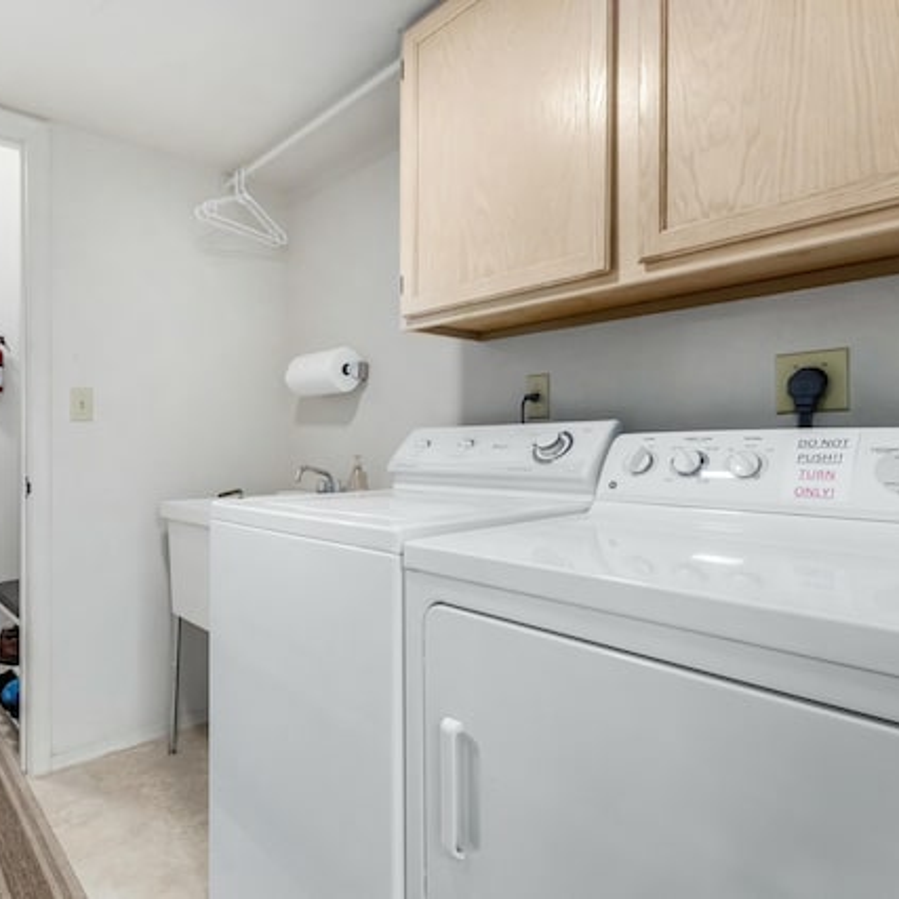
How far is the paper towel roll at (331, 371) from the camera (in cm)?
218.9
